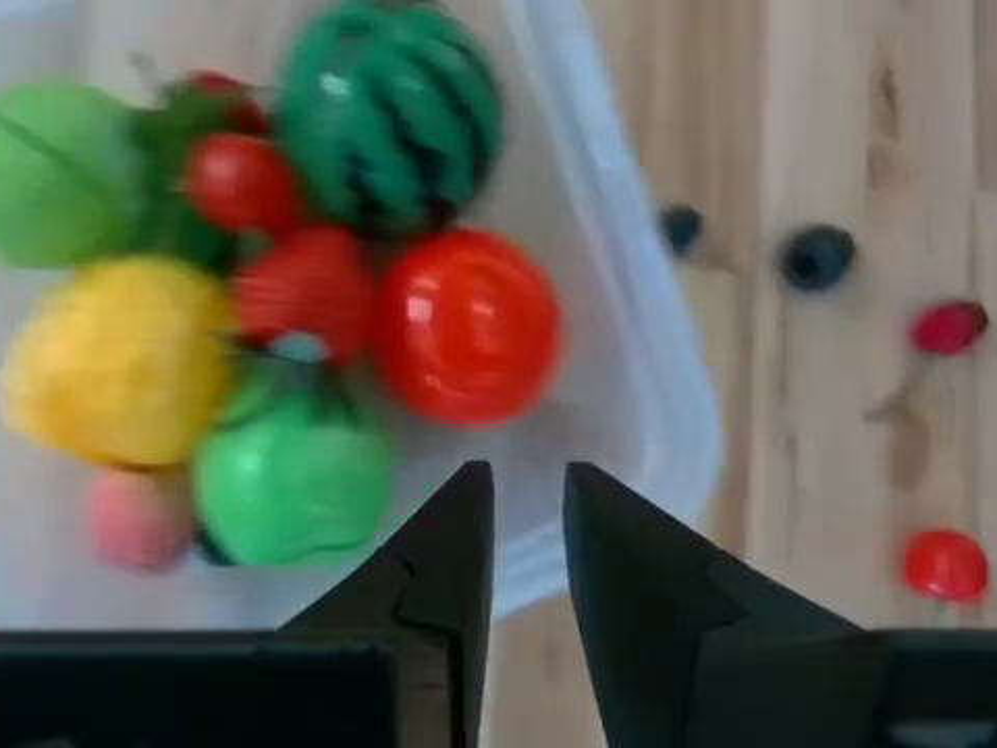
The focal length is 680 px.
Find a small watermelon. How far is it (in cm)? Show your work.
Position in the image: (387, 109)
Opposite edges: (273, 118), (501, 118)
Size in pixels = 501 - 273 = 228 px
Actual size ≈ 5.6 cm
Depth = focal length · actual size / size in pixels = 680 · 5.6 / 228 = 16.7 cm
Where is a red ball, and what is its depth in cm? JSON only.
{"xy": [468, 325], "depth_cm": 16.9}
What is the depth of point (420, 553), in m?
0.072
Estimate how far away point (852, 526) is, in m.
0.241
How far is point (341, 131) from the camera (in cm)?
15.5
